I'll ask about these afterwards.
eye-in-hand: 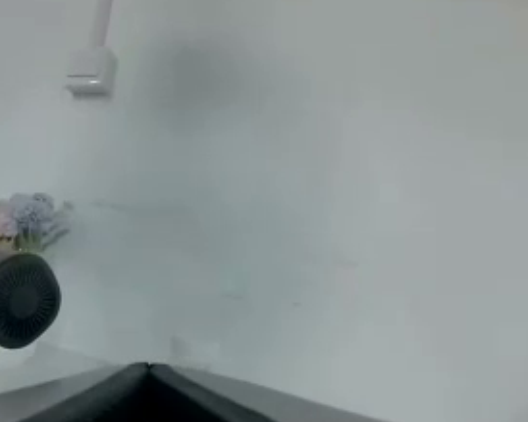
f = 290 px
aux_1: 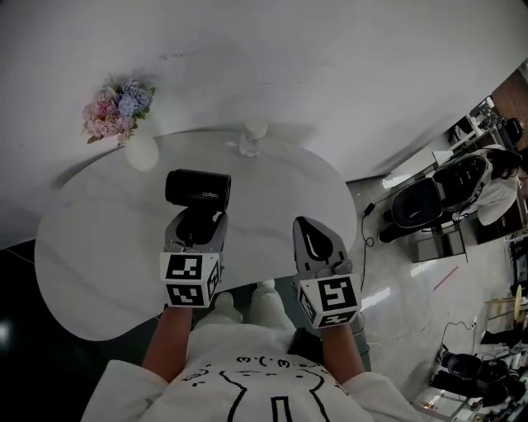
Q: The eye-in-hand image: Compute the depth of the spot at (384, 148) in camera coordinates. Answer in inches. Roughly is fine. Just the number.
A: 23
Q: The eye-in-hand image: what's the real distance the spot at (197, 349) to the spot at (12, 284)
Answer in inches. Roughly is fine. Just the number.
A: 11
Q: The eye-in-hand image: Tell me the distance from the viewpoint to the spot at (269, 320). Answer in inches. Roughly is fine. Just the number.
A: 21
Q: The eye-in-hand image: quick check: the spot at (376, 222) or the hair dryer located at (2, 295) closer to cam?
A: hair dryer located at (2, 295)
